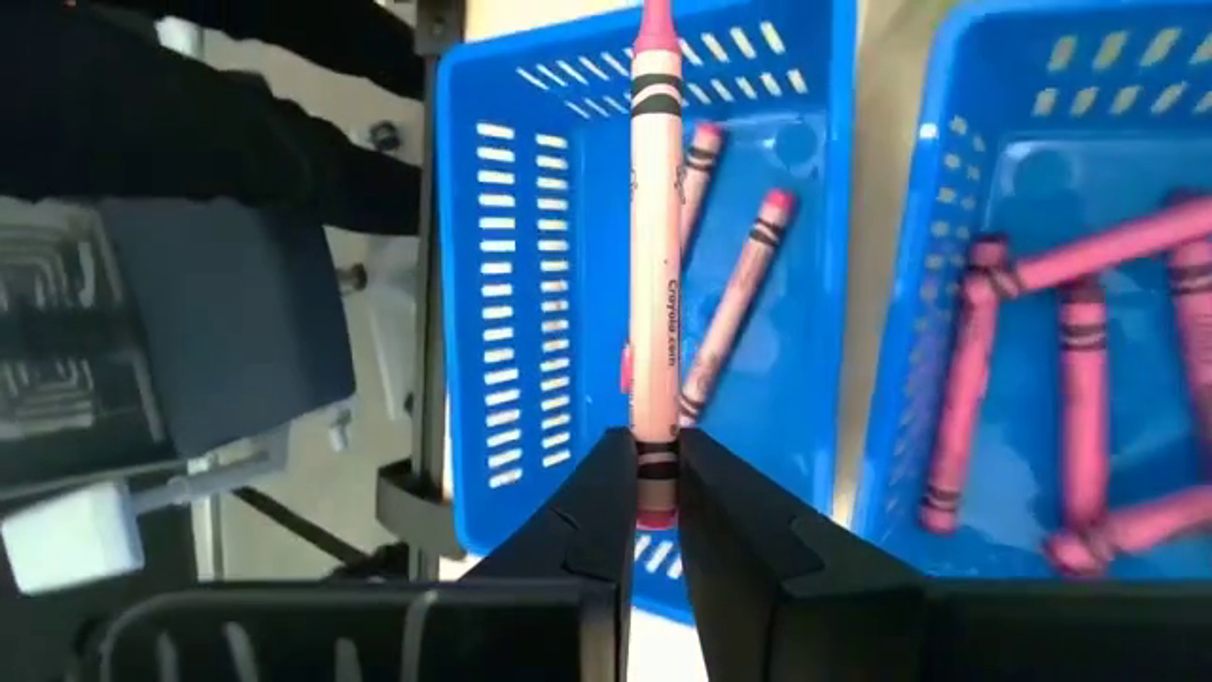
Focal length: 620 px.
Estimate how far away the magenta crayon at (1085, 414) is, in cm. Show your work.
Real size ≈ 6.0 cm
Endpoints: (1085, 277), (1085, 527)
Apparent size = 527 - 277 = 250 px
Distance = focal length * real size / apparent size = 620 * 6.0 / 250 = 14.9 cm
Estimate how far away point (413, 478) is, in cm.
28.5
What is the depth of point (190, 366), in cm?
93.2
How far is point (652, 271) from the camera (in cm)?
10.0
